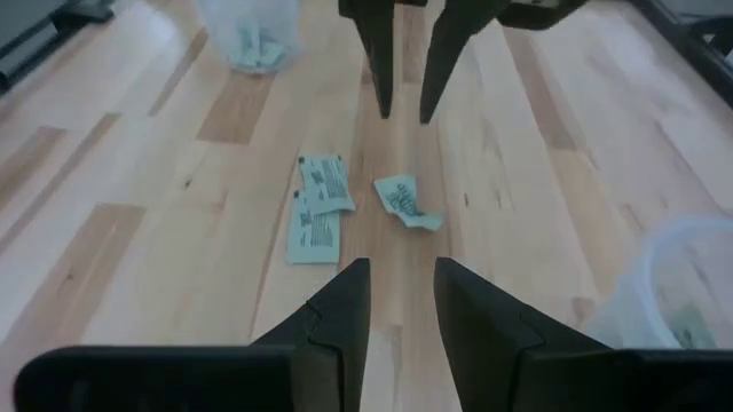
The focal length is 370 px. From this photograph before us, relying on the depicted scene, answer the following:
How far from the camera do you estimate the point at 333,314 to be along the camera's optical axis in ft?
0.23

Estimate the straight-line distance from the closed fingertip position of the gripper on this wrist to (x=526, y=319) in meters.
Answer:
0.04

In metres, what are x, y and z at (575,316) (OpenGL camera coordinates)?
(0.131, -0.068, -0.232)

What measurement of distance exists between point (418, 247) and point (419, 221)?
0.87 inches

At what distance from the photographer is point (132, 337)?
0.681ft

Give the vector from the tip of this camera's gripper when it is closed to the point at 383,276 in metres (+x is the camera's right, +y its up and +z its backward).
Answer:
(-0.001, -0.026, -0.133)

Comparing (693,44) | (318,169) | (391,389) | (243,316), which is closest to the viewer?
(391,389)

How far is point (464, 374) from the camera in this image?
8.2cm

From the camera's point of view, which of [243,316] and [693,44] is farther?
[693,44]

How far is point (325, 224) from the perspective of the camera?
264 millimetres

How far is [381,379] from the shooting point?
202 millimetres

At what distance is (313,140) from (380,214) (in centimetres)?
9.8

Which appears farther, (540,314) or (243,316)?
(243,316)

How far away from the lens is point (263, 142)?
317 mm

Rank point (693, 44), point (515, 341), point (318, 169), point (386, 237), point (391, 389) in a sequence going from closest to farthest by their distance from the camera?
point (515, 341)
point (391, 389)
point (386, 237)
point (318, 169)
point (693, 44)

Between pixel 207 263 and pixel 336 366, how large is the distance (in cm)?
21.2

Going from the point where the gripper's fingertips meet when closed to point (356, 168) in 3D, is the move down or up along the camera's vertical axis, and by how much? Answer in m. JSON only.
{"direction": "up", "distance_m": 0.051}

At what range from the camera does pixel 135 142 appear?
30.7 centimetres

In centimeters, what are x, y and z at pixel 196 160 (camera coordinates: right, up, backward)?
(-13.8, 3.9, -29.8)

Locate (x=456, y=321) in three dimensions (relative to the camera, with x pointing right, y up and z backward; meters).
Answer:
(0.021, -0.026, -0.087)

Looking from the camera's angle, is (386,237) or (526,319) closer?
(526,319)

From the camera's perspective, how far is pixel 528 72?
16.53 inches

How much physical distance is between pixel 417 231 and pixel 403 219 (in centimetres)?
1.4

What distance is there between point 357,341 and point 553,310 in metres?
0.20

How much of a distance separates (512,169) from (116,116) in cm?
35.0

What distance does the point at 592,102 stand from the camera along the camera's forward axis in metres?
0.39

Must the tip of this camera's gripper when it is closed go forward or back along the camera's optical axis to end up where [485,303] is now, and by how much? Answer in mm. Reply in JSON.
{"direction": "back", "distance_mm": 34}
